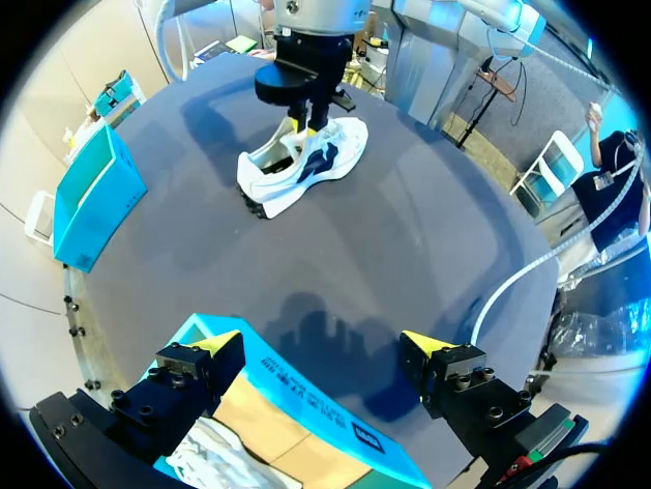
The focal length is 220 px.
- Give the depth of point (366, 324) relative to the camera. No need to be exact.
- 33 cm
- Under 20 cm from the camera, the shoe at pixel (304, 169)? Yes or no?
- no
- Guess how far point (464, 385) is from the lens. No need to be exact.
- 5 cm
